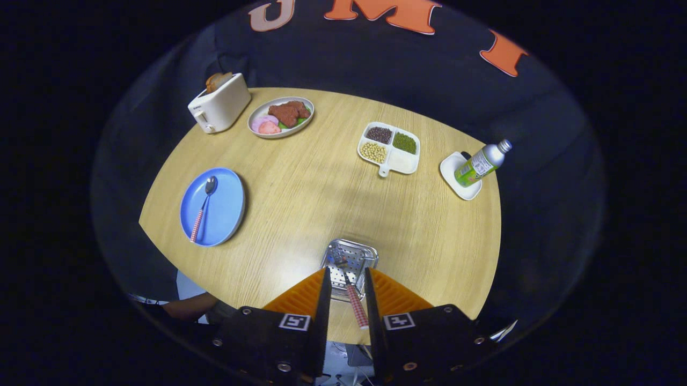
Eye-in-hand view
Measured point to point, the blue plate at 228,206 and the spoon at 203,206 are 7.8 cm apart.
From the lens, the blue plate at 228,206 is about 33.2 cm away.
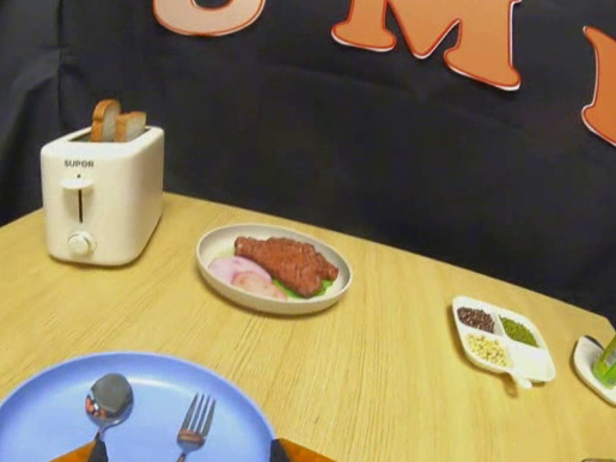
Measured point to point, the metal spoon at 109,399 and pixel 177,38 are 78.7 cm apart.
From the lens, the metal spoon at 109,399 is about 22.9 cm away.
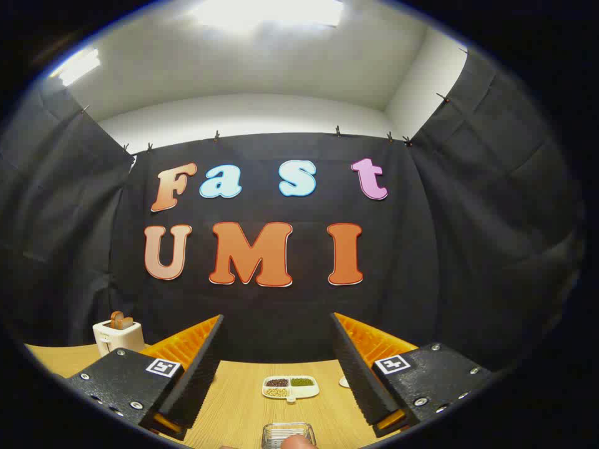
Measured point to point, pixel 135,297 and pixel 266,94 are 252.8 cm apart.
From the lens, pixel 266,94 is about 191.3 cm away.
